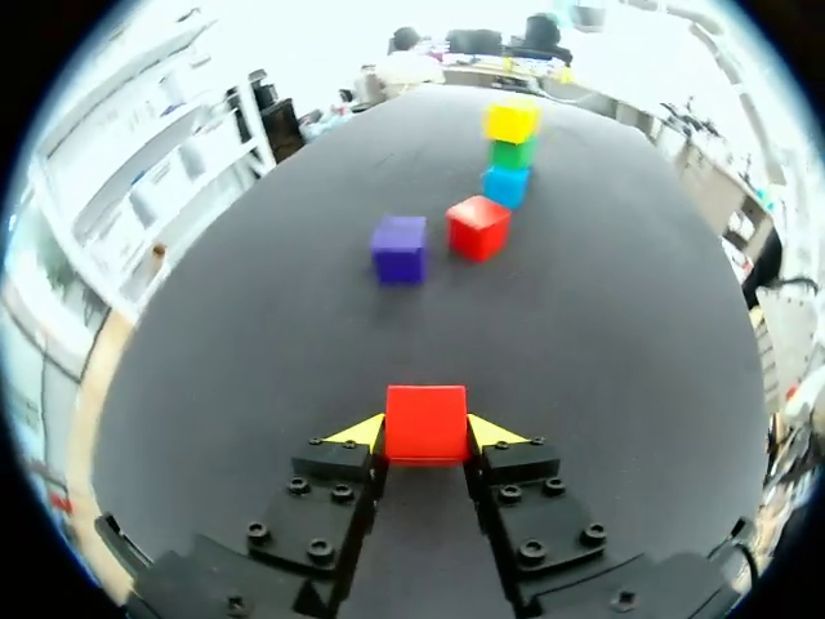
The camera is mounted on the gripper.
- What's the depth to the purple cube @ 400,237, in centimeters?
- 15.8 cm
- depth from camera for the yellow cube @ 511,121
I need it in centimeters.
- 16.0 cm
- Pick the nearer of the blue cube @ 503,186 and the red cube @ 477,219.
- The red cube
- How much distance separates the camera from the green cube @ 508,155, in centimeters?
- 19.0 cm
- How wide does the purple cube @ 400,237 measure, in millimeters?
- 31 mm
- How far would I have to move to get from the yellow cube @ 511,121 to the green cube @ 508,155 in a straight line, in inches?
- 1.3 in
